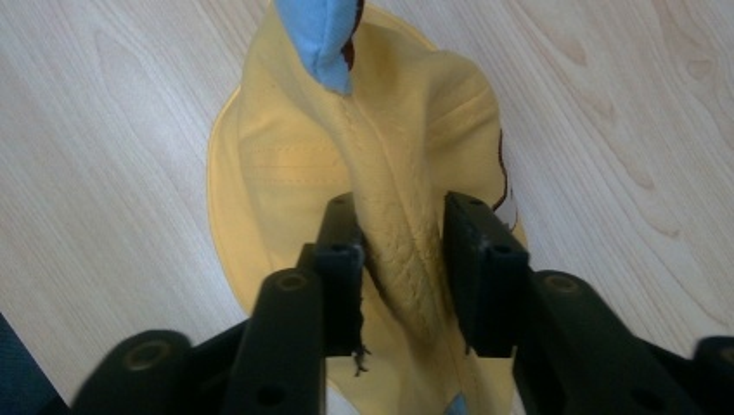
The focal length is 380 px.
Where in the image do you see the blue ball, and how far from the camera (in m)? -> I can't see the blue ball here.
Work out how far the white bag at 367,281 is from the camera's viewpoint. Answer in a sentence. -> I don't see any white bag in this image.
